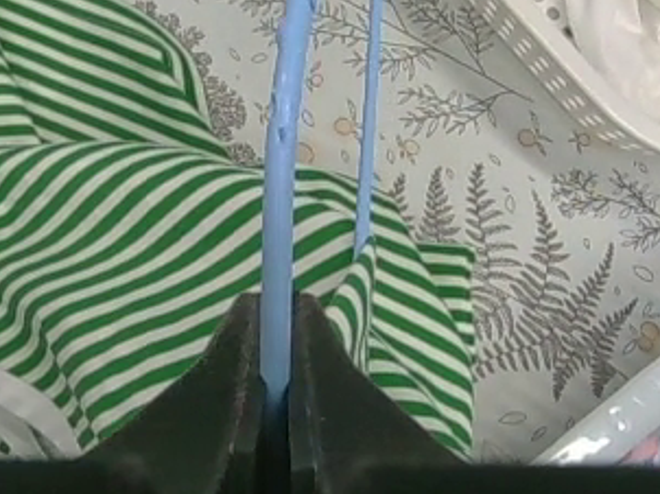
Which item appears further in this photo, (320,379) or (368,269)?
(368,269)

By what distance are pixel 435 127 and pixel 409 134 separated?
1.3 centimetres

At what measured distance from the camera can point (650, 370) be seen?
303 mm

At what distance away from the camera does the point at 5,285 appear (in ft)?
1.173

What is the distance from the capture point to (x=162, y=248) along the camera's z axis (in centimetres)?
35.4

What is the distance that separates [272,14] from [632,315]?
0.737 ft

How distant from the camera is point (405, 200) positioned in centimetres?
41.2

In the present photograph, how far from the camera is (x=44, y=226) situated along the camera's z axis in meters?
0.362

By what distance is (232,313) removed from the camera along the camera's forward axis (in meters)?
0.129

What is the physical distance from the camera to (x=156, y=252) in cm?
35.4

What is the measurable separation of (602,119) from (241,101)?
0.166 metres

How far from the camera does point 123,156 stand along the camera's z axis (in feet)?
1.201

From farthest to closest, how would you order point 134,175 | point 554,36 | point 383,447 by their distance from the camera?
point 134,175
point 554,36
point 383,447

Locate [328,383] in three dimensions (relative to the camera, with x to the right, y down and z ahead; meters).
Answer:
(0.000, 0.016, 0.101)

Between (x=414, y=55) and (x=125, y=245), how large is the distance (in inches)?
6.69

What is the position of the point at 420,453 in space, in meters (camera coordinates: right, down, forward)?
(0.008, 0.019, 0.081)

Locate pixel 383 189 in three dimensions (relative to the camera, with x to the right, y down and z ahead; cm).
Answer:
(2.5, -2.8, 41.2)

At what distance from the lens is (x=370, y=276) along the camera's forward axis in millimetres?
363

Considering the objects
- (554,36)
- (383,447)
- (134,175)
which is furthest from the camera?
(134,175)

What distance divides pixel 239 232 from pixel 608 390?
18.7cm

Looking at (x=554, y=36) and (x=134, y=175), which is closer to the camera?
(x=554, y=36)

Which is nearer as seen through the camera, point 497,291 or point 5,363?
point 5,363

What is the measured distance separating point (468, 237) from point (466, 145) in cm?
4.4
